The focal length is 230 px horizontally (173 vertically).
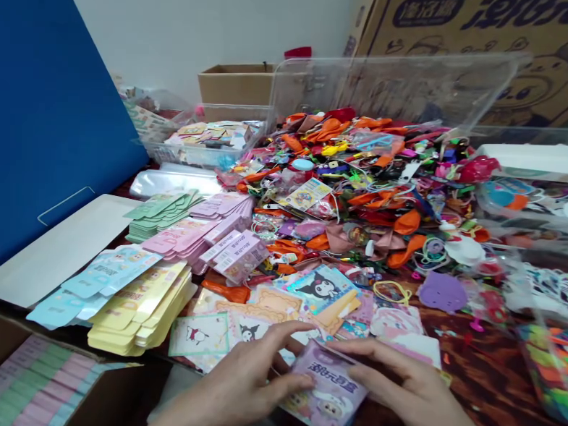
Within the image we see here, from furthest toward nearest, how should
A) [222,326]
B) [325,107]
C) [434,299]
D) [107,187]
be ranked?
1. [325,107]
2. [107,187]
3. [434,299]
4. [222,326]

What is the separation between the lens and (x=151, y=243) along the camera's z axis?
36.0 cm

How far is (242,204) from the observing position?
1.623ft

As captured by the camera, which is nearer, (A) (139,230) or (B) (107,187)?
(A) (139,230)

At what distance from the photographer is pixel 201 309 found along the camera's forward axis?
356mm

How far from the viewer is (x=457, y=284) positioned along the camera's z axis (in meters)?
0.465

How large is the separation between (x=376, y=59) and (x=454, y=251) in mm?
596

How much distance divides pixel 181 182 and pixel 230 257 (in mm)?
349

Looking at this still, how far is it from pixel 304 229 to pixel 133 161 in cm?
54.9

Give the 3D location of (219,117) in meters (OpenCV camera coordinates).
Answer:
(-0.255, -0.506, 0.859)

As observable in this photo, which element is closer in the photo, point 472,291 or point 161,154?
point 472,291

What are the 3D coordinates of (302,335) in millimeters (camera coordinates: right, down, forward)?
(21, 230, 343)

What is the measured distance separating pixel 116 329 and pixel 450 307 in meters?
0.498

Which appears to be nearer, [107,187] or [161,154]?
[107,187]

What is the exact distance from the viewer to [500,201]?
526 millimetres

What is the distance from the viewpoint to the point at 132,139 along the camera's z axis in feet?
1.805

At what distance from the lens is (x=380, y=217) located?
1.608 ft

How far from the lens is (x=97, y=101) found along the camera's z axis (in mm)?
416

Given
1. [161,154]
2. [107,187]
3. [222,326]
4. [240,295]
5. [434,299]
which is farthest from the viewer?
[161,154]

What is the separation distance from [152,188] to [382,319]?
588 millimetres

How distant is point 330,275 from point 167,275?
0.268 metres

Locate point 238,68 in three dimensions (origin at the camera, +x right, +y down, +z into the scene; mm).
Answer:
(-187, -783, 898)

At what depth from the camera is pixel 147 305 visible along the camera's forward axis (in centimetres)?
28.0
